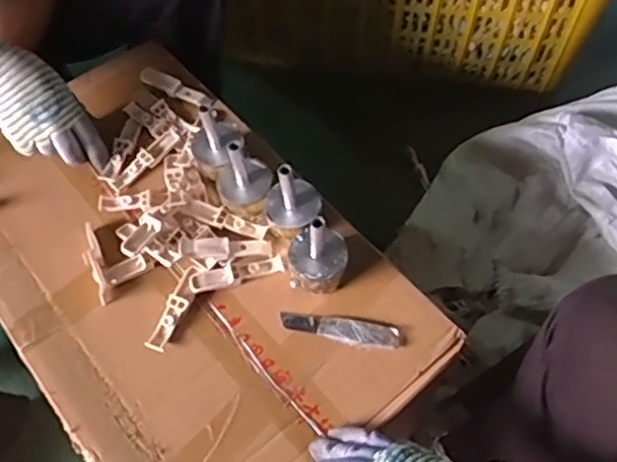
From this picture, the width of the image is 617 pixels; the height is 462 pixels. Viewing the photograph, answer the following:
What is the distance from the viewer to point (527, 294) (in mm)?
832

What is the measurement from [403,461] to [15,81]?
22.44 inches

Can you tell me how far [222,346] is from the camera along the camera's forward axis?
2.179 ft

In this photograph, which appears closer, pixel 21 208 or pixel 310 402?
pixel 310 402

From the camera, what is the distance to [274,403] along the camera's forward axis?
630mm

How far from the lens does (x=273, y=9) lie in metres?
1.17

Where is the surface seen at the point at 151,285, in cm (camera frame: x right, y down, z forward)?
(-16.9, 5.9, 70.0)

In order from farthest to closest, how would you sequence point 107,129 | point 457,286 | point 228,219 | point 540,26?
point 540,26
point 457,286
point 107,129
point 228,219

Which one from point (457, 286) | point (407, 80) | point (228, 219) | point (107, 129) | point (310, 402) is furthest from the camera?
point (407, 80)

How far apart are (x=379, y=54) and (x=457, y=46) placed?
14.5 cm

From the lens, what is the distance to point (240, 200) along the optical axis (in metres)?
0.72

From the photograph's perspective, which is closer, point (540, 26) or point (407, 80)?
point (540, 26)

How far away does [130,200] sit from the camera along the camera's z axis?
751 millimetres

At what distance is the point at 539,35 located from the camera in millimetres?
1156

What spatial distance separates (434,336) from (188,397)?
25.2cm

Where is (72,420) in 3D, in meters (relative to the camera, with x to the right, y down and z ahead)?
(-0.222, 0.178, 0.615)

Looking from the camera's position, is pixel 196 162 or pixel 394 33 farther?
pixel 394 33

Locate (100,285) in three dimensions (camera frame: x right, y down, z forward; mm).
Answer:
(-219, 58, 686)

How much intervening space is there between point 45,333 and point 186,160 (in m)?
0.25

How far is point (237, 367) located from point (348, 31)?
29.50 inches

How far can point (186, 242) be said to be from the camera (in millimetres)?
705

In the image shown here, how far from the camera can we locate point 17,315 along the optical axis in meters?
0.68

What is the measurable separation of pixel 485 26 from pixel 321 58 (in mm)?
303
